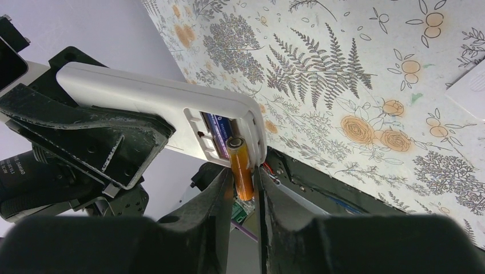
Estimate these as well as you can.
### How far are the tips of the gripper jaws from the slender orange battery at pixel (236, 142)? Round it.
3 centimeters

